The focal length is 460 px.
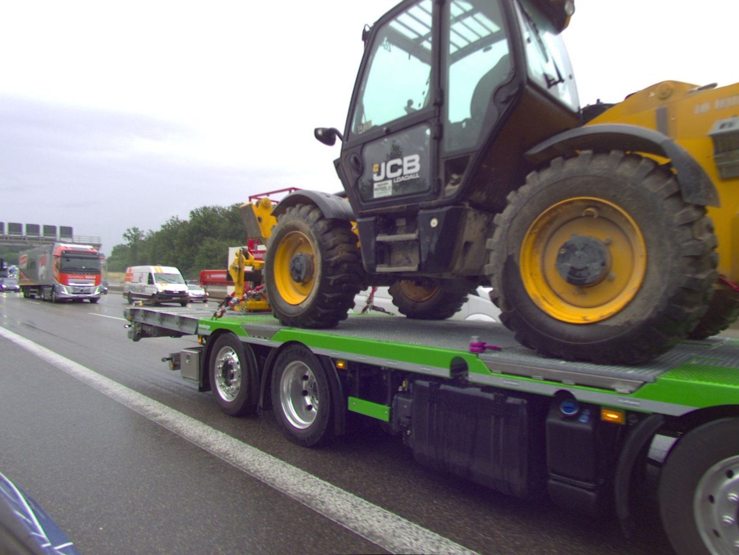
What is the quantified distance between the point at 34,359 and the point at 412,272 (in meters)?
8.48

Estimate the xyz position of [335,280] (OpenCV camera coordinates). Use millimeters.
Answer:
(-313, 22, 4350)

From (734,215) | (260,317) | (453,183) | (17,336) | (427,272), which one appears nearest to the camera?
(734,215)

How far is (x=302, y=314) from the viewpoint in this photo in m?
4.45

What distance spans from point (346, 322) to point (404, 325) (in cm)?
67

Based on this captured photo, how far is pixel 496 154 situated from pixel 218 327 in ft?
11.5

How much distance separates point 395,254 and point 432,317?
7.77 ft

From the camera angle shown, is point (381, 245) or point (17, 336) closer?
point (381, 245)

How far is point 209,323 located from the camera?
5.31m

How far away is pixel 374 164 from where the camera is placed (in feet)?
12.2

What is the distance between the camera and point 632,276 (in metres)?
2.32

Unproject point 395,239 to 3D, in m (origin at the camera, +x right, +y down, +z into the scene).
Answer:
(0.21, -0.29, 3.66)

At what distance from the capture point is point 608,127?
2582 millimetres

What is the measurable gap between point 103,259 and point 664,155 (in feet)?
122

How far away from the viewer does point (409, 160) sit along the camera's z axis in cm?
340

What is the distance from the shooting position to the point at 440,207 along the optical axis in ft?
10.7

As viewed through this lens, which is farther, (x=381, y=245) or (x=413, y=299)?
(x=413, y=299)

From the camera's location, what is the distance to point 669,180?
2514 millimetres

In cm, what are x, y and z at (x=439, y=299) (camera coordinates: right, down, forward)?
(88, 27, 566)

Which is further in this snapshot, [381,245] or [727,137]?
[381,245]

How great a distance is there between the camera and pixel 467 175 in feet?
11.0

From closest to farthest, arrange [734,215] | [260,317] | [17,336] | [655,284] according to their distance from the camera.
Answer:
[655,284] → [734,215] → [260,317] → [17,336]

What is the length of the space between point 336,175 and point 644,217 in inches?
96.5
